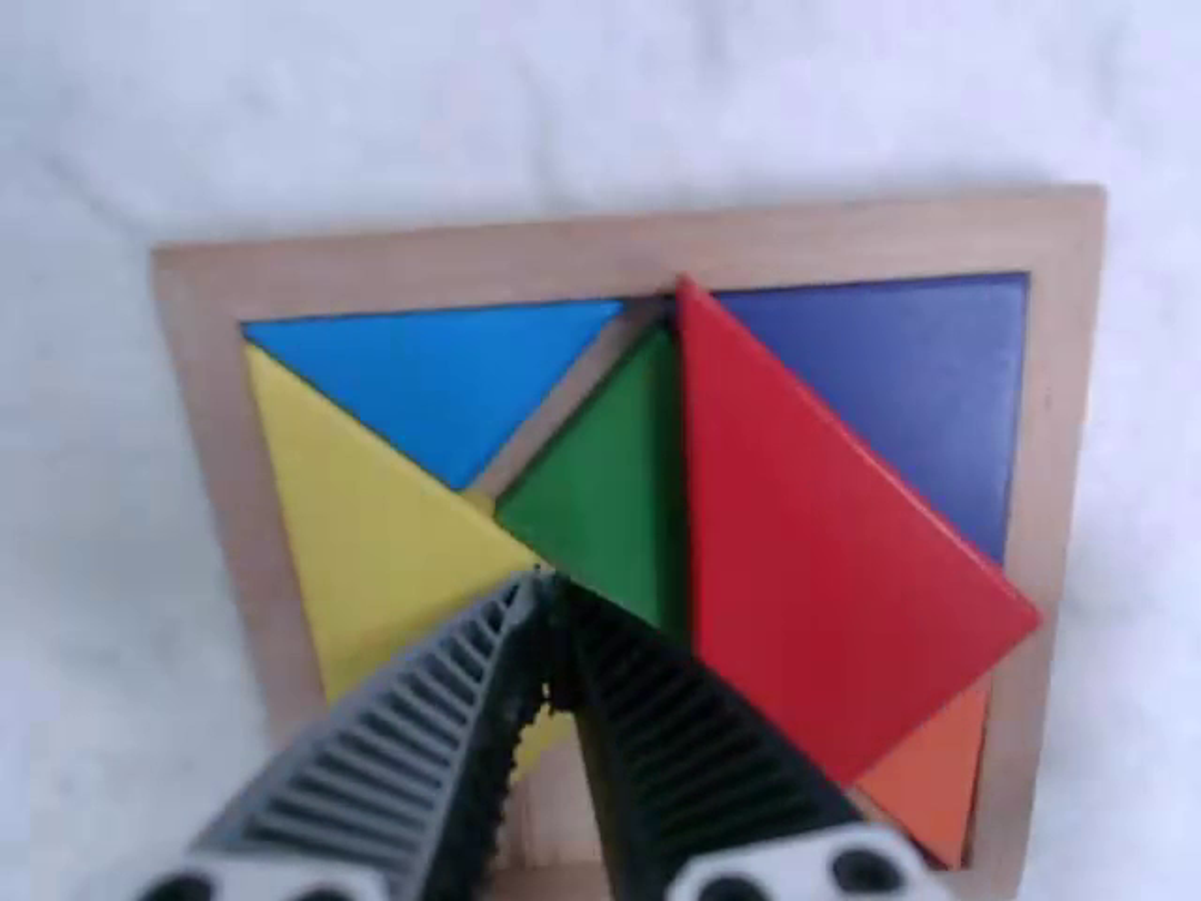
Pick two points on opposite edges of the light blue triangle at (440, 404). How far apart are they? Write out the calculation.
Physical size ≈ 2.6 cm
Opposite edges: (435, 309), (446, 484)
Apparent size = √((446 − 435)² + (484 − 309)²) = 175 px
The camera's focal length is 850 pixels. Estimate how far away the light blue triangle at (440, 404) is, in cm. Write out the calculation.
Depth = focal length × physical size / apparent size = 850 × 2.6 / 175 = 12.6 cm
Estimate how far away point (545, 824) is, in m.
0.153
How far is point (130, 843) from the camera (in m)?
0.150
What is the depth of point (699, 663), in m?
0.105
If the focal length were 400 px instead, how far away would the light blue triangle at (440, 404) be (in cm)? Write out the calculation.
Depth = focal length × physical size / apparent size = 400 × 2.6 / 175 = 5.9 cm
